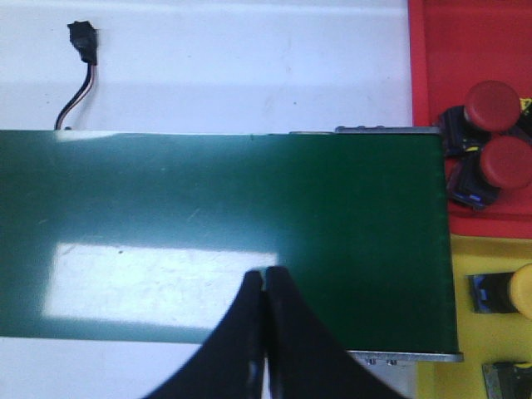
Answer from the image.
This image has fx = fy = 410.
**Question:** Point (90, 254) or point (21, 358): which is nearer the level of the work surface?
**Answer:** point (21, 358)

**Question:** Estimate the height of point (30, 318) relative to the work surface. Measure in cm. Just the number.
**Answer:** 7.2

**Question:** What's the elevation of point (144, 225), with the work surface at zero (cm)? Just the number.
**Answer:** 7.1

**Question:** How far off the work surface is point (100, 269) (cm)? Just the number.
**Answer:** 7.1

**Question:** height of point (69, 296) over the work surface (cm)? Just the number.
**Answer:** 7.1

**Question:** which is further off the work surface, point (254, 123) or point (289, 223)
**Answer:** point (289, 223)

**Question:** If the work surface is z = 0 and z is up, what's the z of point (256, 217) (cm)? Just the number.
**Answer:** 7.0

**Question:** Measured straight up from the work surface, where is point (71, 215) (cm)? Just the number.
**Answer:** 7.2

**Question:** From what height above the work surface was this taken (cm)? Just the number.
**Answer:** 35.3

